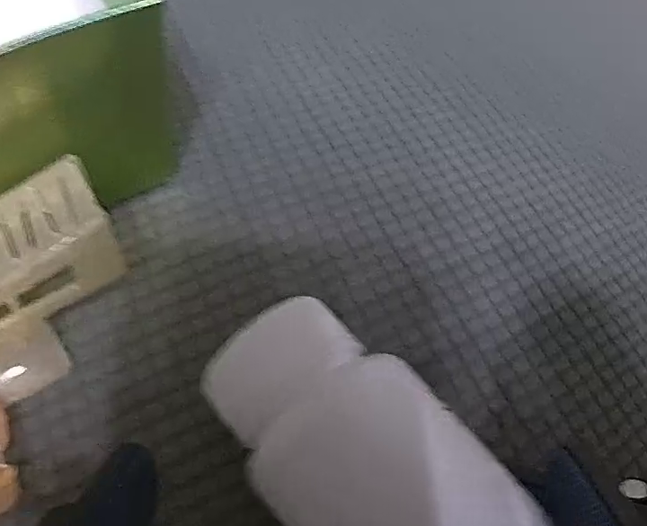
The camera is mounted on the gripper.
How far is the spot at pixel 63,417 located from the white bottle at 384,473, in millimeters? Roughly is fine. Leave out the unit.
88
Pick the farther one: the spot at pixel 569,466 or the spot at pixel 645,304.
spot at pixel 645,304
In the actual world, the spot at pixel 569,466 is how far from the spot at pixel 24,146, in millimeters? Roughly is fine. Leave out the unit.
154
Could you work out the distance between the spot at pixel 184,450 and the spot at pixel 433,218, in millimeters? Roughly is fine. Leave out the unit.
113
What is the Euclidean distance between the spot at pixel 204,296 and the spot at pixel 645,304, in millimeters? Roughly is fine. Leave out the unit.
158
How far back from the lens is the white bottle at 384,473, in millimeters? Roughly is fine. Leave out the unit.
98
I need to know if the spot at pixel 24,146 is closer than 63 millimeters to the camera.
No.
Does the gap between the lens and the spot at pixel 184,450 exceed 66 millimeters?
Yes.
